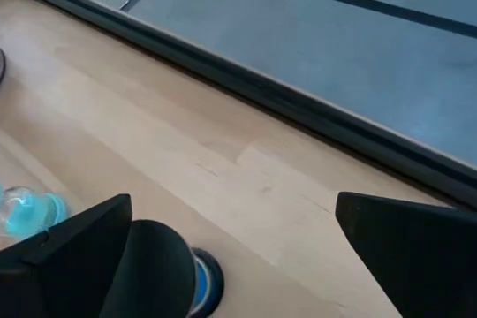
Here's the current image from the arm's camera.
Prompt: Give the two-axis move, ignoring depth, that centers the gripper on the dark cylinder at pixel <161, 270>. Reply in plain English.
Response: Depth aside, aligning with the dark cylinder at pixel <161, 270> needs a move of 2.9 centimeters to the left and 2.0 centimeters down.

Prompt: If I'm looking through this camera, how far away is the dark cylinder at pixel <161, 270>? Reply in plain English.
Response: The dark cylinder at pixel <161, 270> is at a depth of 10.6 centimeters.

